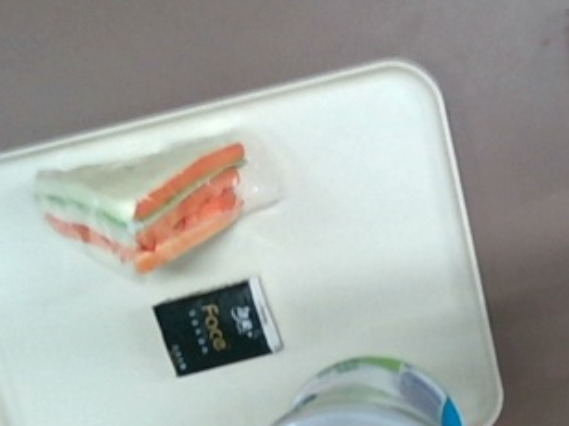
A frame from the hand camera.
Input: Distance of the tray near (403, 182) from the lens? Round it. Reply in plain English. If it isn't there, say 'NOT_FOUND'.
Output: It's 19 in away.
